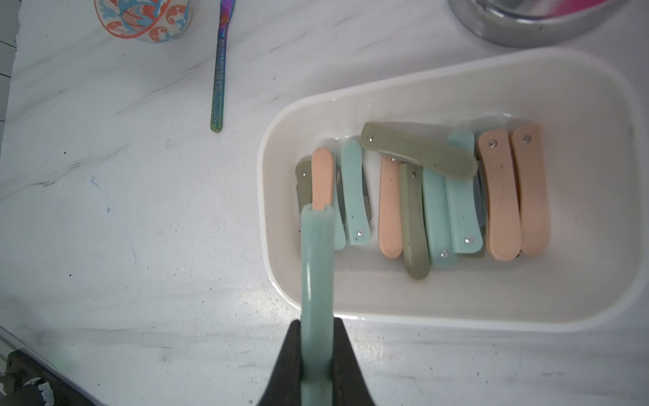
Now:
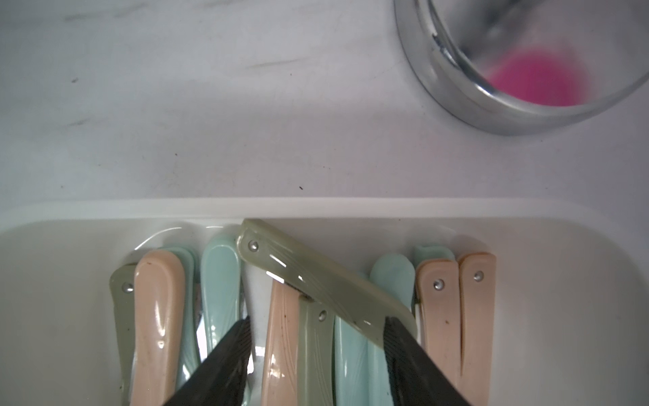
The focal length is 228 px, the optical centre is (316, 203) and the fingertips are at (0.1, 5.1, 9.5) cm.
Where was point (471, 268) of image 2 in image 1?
[520, 133]
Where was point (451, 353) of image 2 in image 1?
[508, 186]
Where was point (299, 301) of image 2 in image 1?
[398, 168]
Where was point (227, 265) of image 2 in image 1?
[354, 155]
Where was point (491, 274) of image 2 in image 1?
[537, 137]
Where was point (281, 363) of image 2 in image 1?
[390, 208]
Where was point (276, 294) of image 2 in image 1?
[383, 168]
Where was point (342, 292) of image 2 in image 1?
[426, 154]
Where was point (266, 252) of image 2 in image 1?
[378, 140]
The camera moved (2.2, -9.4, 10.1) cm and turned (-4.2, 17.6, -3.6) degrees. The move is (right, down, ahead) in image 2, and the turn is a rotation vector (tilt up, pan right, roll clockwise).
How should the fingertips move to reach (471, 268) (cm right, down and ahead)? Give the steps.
Match in image 1: (520, 133)
Lens distortion: small, but non-square pixels can throw off triangulation
Depth by eye ≈ 12.3 cm
Right of the camera ≈ 8.4 cm
Down from the camera ≈ 3.3 cm
From the fingertips = (right, down, depth) − fingertips = (8.4, 3.3, 12.3) − (0.1, 5.1, 9.5) = (8.3, -1.8, 2.8) cm
If I closed now, would that point be between the fingertips? no
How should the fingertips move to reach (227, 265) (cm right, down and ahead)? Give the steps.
Match in image 1: (354, 155)
Lens distortion: small, but non-square pixels can throw off triangulation
Depth by eye ≈ 13.2 cm
Right of the camera ≈ -5.2 cm
Down from the camera ≈ 3.4 cm
From the fingertips = (right, down, depth) − fingertips = (-5.2, 3.4, 13.2) − (0.1, 5.1, 9.5) = (-5.3, -1.7, 3.7) cm
If I closed now, would that point be between the fingertips? no
